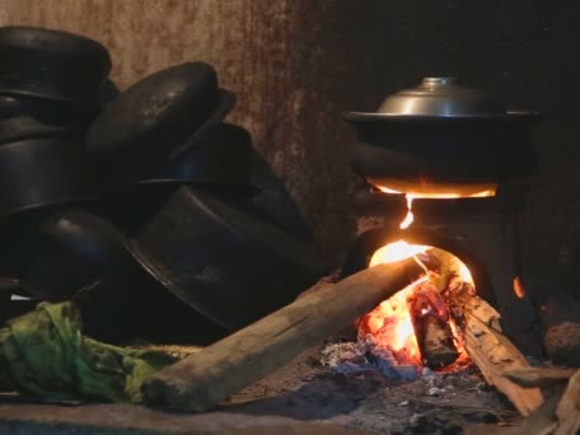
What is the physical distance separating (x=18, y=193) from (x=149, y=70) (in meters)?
1.33

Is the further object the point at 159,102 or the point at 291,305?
the point at 159,102

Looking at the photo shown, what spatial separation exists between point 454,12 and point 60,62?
2.19 metres

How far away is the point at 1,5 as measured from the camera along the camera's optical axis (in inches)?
276

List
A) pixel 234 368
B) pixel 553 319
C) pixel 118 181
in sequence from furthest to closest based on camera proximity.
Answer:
pixel 118 181
pixel 553 319
pixel 234 368

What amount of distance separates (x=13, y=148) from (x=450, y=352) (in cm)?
264

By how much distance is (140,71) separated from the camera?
6833mm

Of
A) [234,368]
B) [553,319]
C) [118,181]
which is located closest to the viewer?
[234,368]

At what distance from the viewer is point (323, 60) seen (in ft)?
21.2

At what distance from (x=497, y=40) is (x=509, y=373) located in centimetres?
260

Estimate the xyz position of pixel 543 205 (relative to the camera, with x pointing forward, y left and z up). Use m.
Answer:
(6.21, -1.42, 0.07)

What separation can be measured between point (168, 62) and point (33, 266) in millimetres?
1641

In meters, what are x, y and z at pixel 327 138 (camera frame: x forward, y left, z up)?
(6.50, -0.22, 0.46)

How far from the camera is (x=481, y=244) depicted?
201 inches

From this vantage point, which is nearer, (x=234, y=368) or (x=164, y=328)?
(x=234, y=368)

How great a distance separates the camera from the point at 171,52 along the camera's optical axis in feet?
22.2

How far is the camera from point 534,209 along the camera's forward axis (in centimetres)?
621

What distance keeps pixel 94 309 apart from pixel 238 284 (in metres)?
0.74

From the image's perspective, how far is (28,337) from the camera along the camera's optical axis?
14.0 feet

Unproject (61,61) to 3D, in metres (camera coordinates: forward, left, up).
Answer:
(6.15, 1.24, 0.85)

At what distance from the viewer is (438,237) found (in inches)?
198

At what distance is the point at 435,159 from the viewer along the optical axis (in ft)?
16.3

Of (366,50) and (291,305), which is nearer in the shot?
(291,305)
